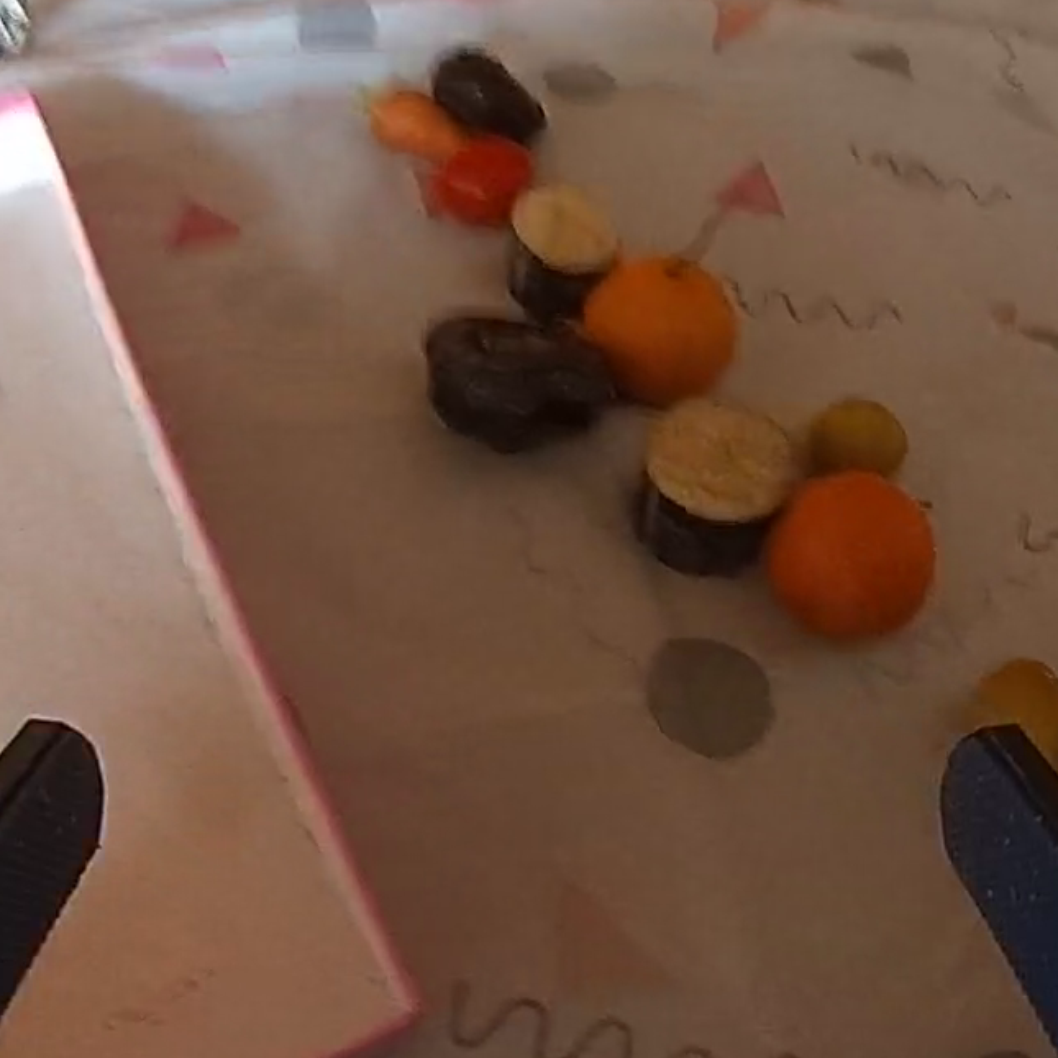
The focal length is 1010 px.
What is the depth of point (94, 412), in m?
0.24
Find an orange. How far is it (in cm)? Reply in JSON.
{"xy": [852, 551], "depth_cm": 21.0}
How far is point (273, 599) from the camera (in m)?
0.22
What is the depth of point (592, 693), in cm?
21.4
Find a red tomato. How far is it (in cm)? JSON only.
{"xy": [487, 174], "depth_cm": 30.3}
